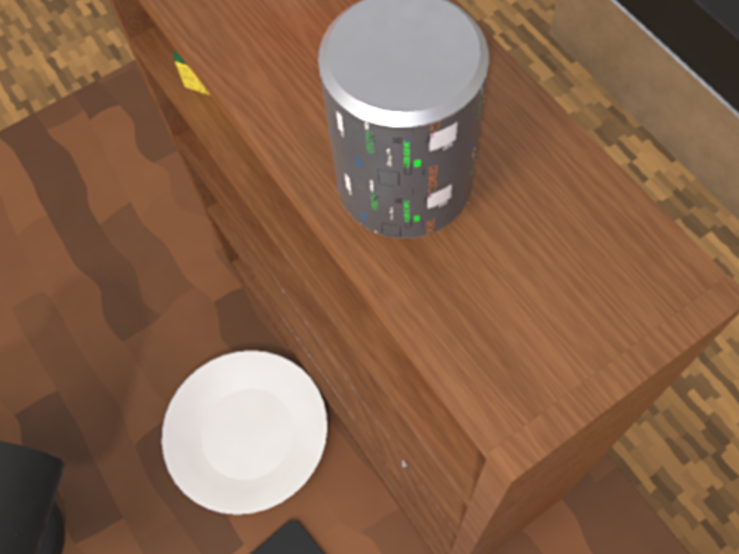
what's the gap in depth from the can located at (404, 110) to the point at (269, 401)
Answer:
0.669 m
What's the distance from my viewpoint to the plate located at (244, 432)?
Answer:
0.996 m
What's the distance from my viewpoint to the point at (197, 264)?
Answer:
1.097 m
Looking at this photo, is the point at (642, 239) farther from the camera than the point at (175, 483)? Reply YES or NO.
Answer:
NO
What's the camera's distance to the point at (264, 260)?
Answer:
0.757 m
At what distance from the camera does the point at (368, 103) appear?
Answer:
0.343 m
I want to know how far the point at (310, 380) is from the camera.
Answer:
0.999 m
